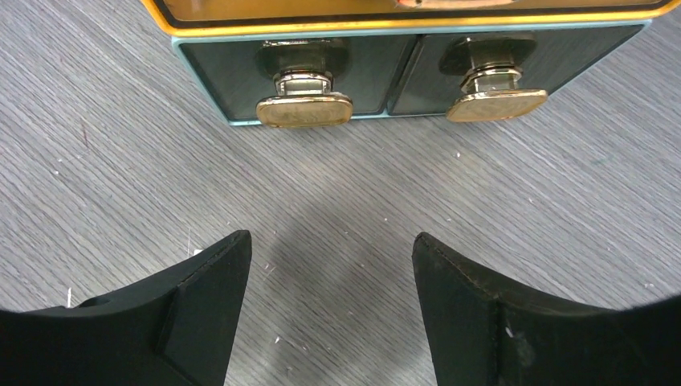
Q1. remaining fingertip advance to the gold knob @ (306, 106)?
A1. 22 mm

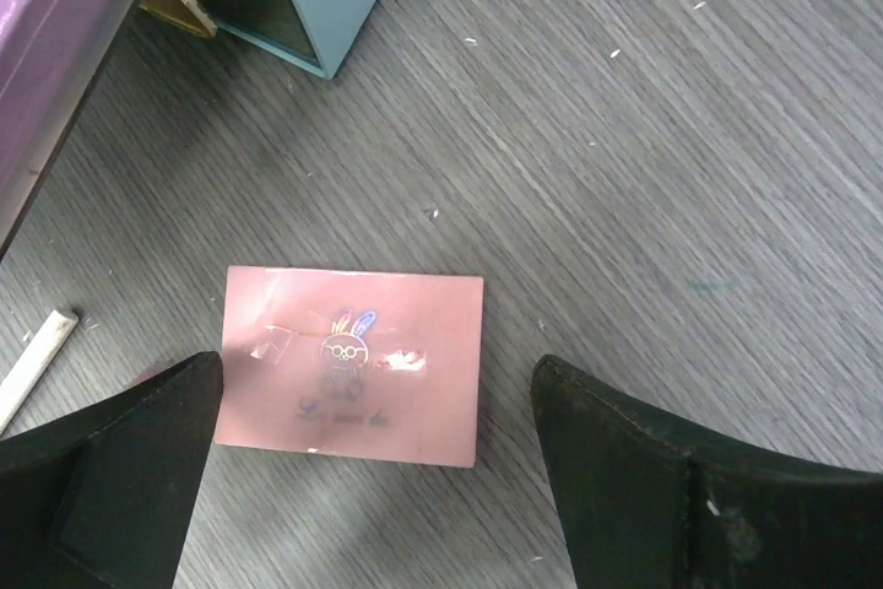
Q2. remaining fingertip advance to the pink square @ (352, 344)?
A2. 6 mm

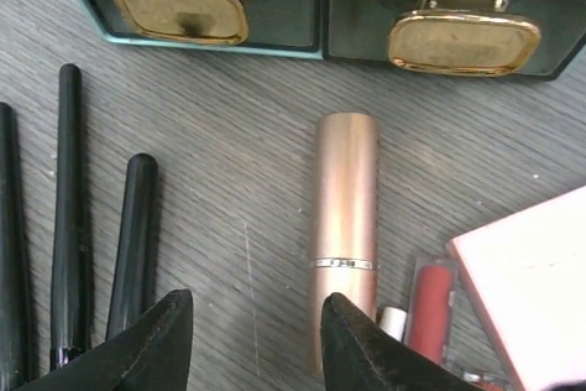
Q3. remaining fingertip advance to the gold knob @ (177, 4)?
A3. 67 mm

